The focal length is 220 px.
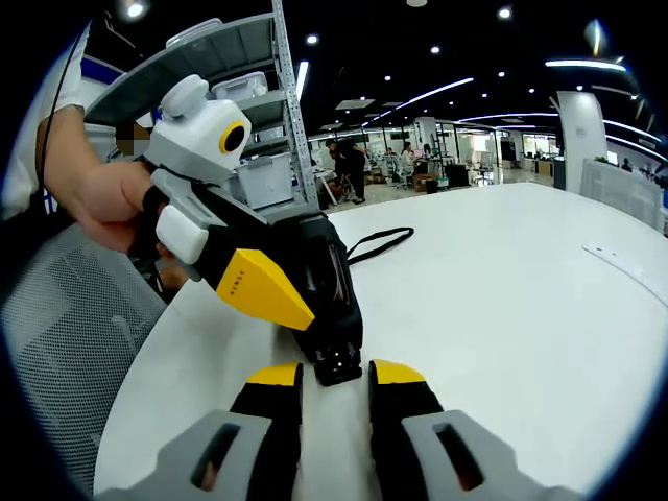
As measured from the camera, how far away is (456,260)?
21.9 cm

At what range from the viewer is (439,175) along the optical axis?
153.07 inches

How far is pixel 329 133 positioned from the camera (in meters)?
5.246

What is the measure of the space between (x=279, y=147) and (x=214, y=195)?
2277mm

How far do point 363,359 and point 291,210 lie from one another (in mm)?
876

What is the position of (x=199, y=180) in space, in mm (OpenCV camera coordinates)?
(-104, -59, 136)

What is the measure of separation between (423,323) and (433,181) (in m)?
4.113

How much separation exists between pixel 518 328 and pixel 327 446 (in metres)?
0.145

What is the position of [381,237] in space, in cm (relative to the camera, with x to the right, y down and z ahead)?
(6.4, -3.0, 31.9)

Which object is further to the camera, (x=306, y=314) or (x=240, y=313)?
(x=240, y=313)

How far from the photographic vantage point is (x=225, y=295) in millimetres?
96

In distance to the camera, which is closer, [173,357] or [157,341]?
[173,357]

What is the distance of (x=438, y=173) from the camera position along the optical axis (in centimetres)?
393.5

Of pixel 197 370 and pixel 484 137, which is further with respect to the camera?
pixel 484 137

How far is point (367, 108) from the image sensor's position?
4645mm

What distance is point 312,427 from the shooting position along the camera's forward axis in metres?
0.090

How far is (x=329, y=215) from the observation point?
0.507 meters
